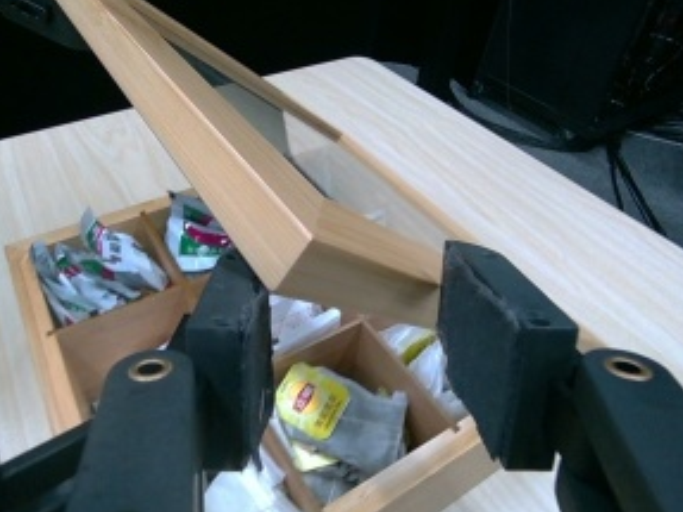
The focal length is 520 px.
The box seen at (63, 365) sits 23.4 cm from the camera.
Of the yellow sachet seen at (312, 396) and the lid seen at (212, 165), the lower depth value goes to the lid.
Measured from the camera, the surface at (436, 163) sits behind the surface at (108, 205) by 8.6 cm.
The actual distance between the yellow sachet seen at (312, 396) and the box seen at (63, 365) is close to 11.8 cm.
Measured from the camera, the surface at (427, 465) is 21.5 cm away.
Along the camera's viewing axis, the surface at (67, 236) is 29.6 cm out.
